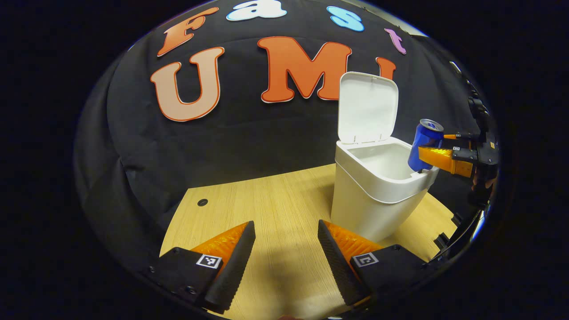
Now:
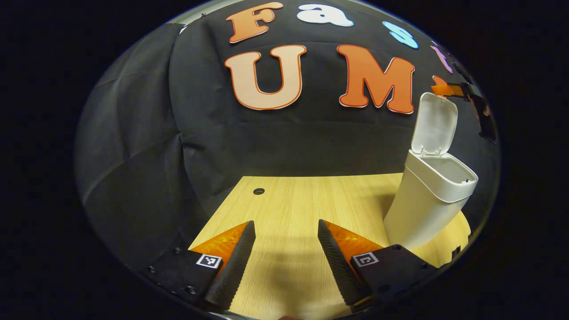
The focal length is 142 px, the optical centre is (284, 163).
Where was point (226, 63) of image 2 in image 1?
[152, 78]
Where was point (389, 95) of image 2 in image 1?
[319, 84]
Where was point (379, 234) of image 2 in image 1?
hidden
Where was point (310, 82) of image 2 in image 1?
[230, 84]
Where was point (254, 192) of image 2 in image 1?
[198, 203]
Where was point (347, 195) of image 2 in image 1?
[288, 194]
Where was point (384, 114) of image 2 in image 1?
[316, 105]
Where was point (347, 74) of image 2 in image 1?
[268, 68]
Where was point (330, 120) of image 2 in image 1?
[255, 119]
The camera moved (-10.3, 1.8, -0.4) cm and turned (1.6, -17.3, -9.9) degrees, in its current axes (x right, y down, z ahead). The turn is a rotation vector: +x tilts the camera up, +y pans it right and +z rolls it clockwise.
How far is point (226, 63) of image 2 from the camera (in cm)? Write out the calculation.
Same point in image 1: (152, 78)
Lens distortion: too large to triangulate
Depth by eye ≈ 39.5 cm
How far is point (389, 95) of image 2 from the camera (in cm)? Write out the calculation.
Same point in image 1: (319, 84)
Lens distortion: too large to triangulate
Depth by eye ≈ 39.3 cm
